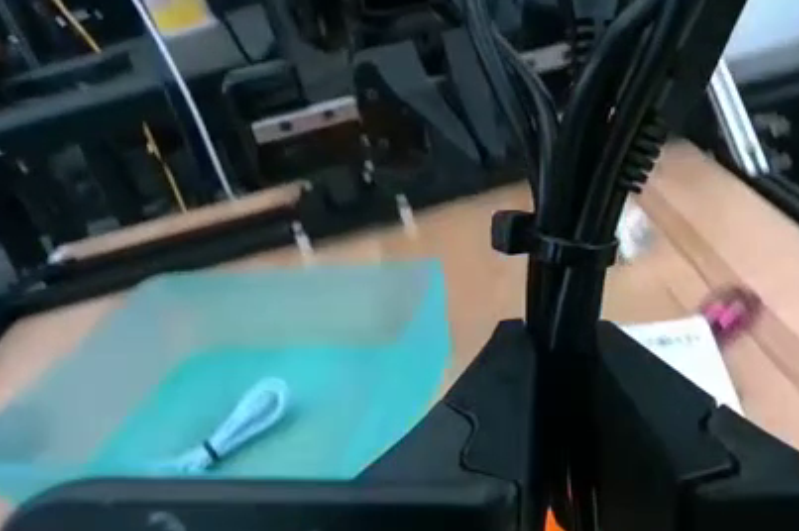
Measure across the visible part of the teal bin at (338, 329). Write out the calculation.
Physical size ≈ 27.0 cm
Edges: (20, 393), (447, 363)
Apparent size = sqrt((447 - 20)^2 + (393 - 363)^2) = 428 px
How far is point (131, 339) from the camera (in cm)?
47.6
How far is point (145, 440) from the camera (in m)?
0.438
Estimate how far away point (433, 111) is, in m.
0.278
